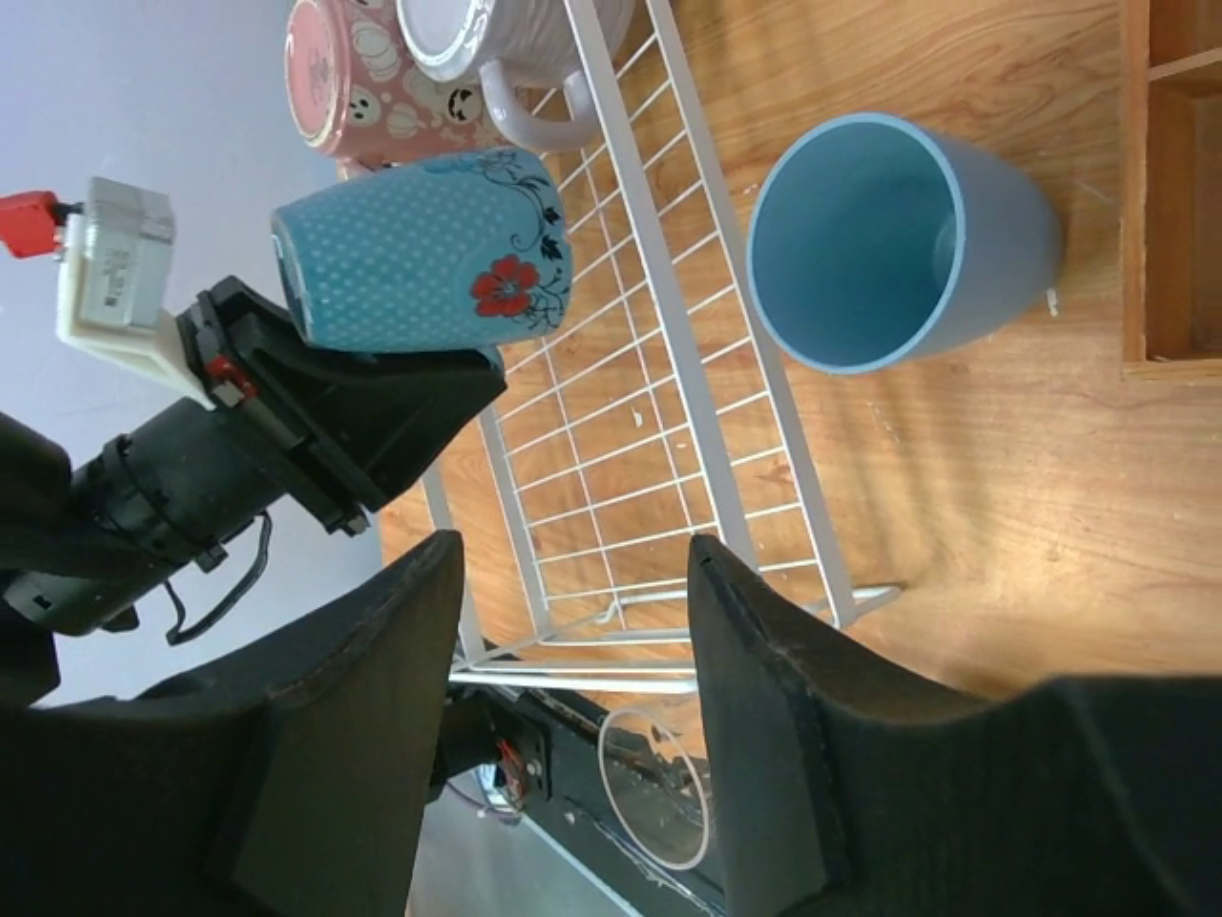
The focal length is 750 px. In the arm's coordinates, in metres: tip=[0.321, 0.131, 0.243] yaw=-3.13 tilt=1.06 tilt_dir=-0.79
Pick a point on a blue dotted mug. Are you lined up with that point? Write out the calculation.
Blue dotted mug: at (424, 251)
Spot straight below the gripper: (1045, 435)
Offset right in the image ≈ -0.150 m
Offset up in the image ≈ 0.070 m
Image right, in the arm's axes = (cos(yaw), sin(yaw)) = (cos(-3.13), sin(-3.13)) = (-1.000, -0.012)
Image up, in the arm's axes = (-sin(yaw), cos(yaw)) = (0.012, -1.000)
Move = offset right · image right + offset up · image up = -0.150 · (-1.000, -0.012) + 0.070 · (0.012, -1.000) = (0.151, -0.068) m
Goal = tip + move = (0.321, 0.131) + (0.151, -0.068) = (0.472, 0.063) m
Distance to move = √(0.151² + (-0.068)²) = 0.166 m
Lined up (within 0.02 m)? 0.166 ≥ 0.02, so no
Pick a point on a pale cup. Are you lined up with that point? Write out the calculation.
Pale cup: at (468, 29)
Spot straight below the gripper: (1045, 435)
Offset right in the image ≈ -0.203 m
Offset up in the image ≈ 0.171 m
Image right, in the arm's axes = (cos(yaw), sin(yaw)) = (cos(-3.13), sin(-3.13)) = (-1.000, -0.012)
Image up, in the arm's axes = (-sin(yaw), cos(yaw)) = (0.012, -1.000)
Move = offset right · image right + offset up · image up = -0.203 · (-1.000, -0.012) + 0.171 · (0.012, -1.000) = (0.205, -0.169) m
Goal = tip + move = (0.321, 0.131) + (0.205, -0.169) = (0.526, -0.038) m
Distance to move = √(0.205² + (-0.169)²) = 0.266 m
Lined up (within 0.02 m)? 0.266 ≥ 0.02, so no
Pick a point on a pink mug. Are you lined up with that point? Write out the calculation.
Pink mug: at (365, 79)
Spot straight below the gripper: (1045, 435)
Offset right in the image ≈ -0.281 m
Offset up in the image ≈ 0.165 m
Image right, in the arm's axes = (cos(yaw), sin(yaw)) = (cos(-3.13), sin(-3.13)) = (-1.000, -0.012)
Image up, in the arm's axes = (-sin(yaw), cos(yaw)) = (0.012, -1.000)
Move = offset right · image right + offset up · image up = -0.281 · (-1.000, -0.012) + 0.165 · (0.012, -1.000) = (0.283, -0.162) m
Goal = tip + move = (0.321, 0.131) + (0.283, -0.162) = (0.604, -0.031) m
Distance to move = √(0.283² + (-0.162)²) = 0.326 m
Lined up (within 0.02 m)? 0.326 ≥ 0.02, so no
